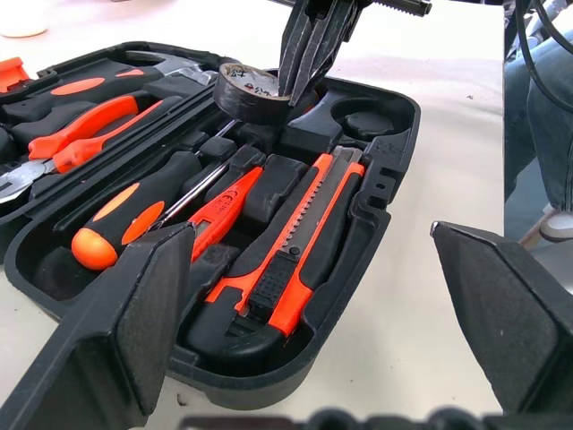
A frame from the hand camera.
Does the gap between the lens and the screwdriver located at [134, 210] exceed 3in?
A) No B) Yes
Answer: B
Please report the distance between the lens and pixel [346, 184].
A) 5in B) 8in
Answer: B
What is the distance between the camera and pixel [484, 372] in inches? Roughly is fine.
Answer: 3in.
Estimate the camera's range to pixel [113, 243].
A) 11in B) 4in C) 2in D) 6in
Answer: D
Which has the larger distance to the camera, pixel [64, 193] or pixel [267, 322]?
A) pixel [64, 193] B) pixel [267, 322]
Answer: A
What is the depth value of pixel [253, 129]?
A) 17in B) 9in C) 3in D) 5in
Answer: B
